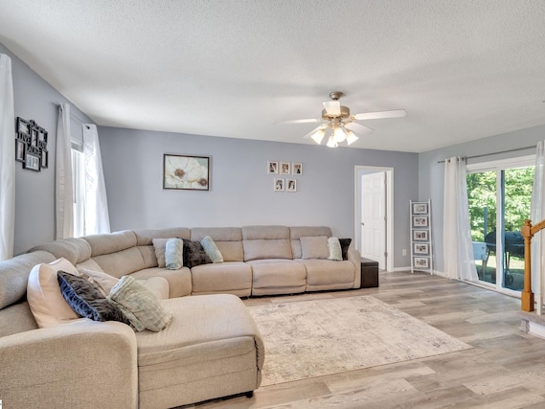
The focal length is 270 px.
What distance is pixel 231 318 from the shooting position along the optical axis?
1.94 metres

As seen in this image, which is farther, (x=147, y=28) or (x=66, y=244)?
(x=66, y=244)

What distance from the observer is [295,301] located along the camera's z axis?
12.1 feet

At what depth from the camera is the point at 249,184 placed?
4.69 m

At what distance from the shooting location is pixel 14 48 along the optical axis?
6.72 feet

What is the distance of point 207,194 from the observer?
178 inches

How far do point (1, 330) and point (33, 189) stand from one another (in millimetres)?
1480

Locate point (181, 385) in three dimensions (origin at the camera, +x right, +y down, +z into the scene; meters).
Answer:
(-0.53, 1.07, 1.63)

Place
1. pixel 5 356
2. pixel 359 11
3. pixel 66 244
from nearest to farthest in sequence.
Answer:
pixel 5 356, pixel 359 11, pixel 66 244

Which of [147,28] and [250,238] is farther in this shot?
[250,238]

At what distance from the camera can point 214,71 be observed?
2.29 m

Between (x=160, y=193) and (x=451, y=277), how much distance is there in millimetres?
5128

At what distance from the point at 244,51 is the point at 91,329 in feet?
6.42

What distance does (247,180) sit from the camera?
4.69 meters

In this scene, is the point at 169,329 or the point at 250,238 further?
the point at 250,238

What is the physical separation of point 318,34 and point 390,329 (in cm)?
274

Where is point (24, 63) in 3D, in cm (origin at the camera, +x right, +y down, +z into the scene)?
(-199, -113, 226)

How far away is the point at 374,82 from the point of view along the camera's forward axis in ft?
7.82

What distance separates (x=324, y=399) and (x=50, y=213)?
9.46 ft

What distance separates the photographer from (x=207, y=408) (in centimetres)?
171

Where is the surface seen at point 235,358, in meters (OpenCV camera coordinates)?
(-0.23, 0.96, 1.71)

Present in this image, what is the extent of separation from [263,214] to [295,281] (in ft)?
4.42

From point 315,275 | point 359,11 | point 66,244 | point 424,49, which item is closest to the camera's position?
point 359,11
